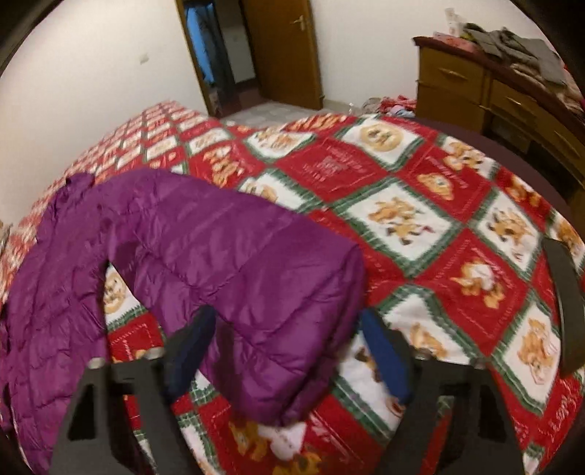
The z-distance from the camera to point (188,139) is 39.1 cm.
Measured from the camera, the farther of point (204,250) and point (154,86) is point (154,86).
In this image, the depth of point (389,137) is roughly 22.9 cm.
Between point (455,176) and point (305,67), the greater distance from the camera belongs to point (305,67).
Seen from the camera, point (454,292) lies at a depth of 12.3 cm.
